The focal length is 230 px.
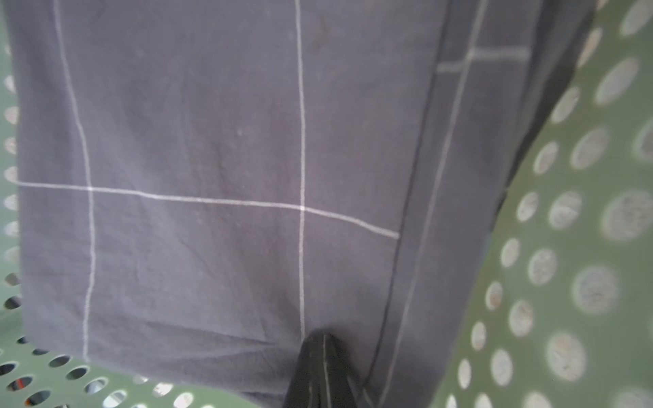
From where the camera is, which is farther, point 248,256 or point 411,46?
point 248,256

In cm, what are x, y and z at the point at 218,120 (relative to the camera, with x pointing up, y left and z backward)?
(2.9, 3.5, -7.9)

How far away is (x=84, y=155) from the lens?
0.279ft

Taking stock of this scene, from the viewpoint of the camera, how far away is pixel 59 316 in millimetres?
95

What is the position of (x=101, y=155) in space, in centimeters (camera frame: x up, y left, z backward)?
(1.9, 8.1, -8.4)

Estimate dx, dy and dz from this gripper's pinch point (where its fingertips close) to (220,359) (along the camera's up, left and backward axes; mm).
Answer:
(-12, 45, -8)

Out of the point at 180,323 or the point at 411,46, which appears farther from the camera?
the point at 180,323

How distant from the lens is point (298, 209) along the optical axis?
0.088 metres

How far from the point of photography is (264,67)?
7.5cm

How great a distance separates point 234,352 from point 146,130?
0.302 ft

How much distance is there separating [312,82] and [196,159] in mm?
47

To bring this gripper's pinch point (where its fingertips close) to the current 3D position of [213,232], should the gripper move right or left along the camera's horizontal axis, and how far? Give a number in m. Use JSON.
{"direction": "left", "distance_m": 0.042}

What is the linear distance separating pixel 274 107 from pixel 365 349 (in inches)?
3.69

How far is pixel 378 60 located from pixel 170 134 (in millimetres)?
74

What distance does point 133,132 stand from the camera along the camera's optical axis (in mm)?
81

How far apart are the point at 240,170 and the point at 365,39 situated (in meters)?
0.057

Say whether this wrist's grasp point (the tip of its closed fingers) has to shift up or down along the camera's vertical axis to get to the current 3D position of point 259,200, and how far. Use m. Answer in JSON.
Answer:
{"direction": "up", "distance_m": 0.054}

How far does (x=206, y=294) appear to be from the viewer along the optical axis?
9.5 centimetres

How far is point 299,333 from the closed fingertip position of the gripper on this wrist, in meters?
0.010

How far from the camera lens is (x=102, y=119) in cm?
8.2

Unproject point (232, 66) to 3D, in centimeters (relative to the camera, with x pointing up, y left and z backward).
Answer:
(4.5, 2.9, -7.6)

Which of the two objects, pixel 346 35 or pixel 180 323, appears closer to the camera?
pixel 346 35

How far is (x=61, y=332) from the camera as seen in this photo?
9.6 centimetres

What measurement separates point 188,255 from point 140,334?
0.143 ft

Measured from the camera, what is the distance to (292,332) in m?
0.099
